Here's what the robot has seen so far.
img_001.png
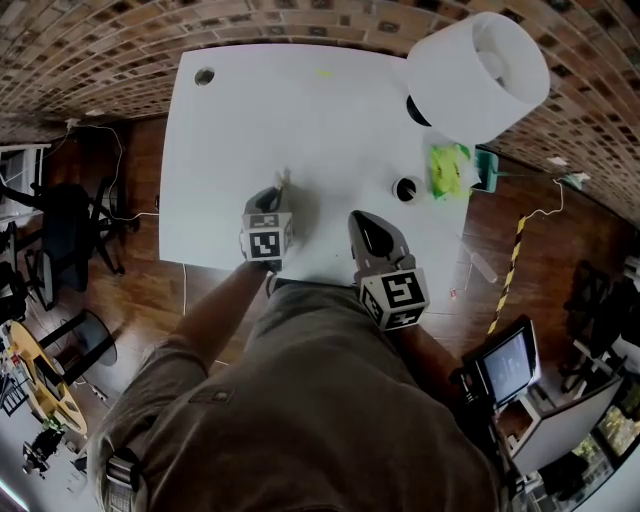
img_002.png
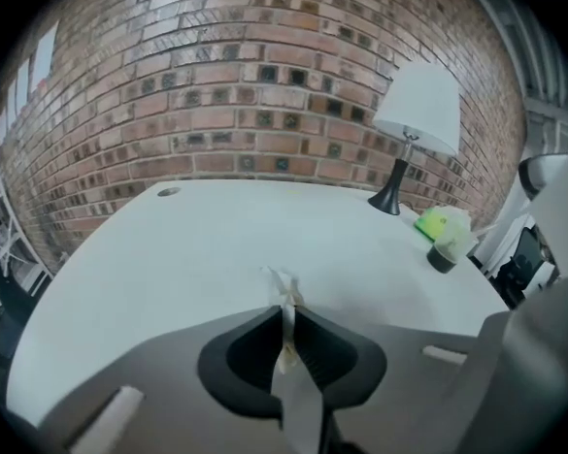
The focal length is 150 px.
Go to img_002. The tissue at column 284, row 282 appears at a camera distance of 14.0 centimeters.
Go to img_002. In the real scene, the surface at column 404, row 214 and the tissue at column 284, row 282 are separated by 39.3 centimeters, point to point.
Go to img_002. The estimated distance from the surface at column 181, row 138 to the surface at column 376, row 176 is 61.5 centimeters.
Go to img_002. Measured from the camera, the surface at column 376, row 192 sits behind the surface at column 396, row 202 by 15.2 centimeters.
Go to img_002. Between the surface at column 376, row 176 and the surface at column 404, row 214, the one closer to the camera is the surface at column 404, row 214.
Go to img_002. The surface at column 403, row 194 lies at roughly 51.1 centimeters from the camera.
